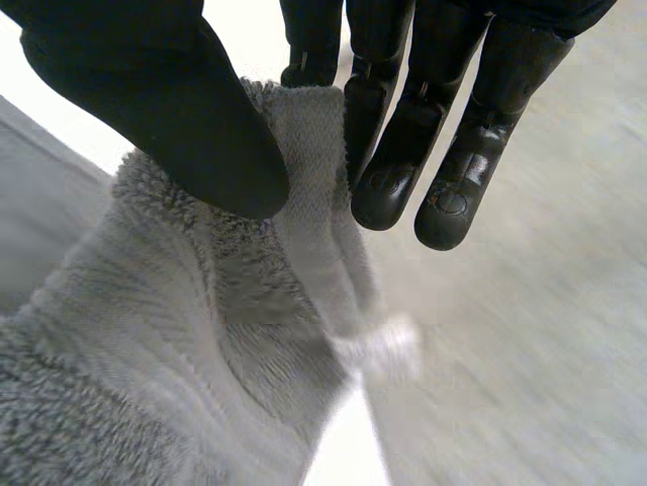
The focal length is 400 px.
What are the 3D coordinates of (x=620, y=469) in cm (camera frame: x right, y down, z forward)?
(33.5, 25.6, 44.1)

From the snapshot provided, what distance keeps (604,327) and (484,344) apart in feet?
0.47

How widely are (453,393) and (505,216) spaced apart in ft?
0.87

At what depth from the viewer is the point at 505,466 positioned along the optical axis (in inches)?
19.15

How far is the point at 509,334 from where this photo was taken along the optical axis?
0.54 m

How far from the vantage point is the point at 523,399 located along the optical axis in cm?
50.3

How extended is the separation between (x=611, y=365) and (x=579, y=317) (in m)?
0.06

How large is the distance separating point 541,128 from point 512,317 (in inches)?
11.73

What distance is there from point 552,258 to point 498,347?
14.3cm

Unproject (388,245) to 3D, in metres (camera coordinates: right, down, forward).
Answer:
(0.113, 0.010, 0.656)

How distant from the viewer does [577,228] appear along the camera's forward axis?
1.777ft

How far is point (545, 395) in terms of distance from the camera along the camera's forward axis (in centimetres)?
49.3

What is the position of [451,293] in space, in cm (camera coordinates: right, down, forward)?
(19.4, 7.9, 58.6)

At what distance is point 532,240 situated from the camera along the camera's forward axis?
562mm

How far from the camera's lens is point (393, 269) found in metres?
0.64

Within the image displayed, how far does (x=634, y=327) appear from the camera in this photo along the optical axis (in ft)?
1.57

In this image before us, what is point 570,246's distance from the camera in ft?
1.77

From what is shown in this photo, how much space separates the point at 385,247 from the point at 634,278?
33.1cm
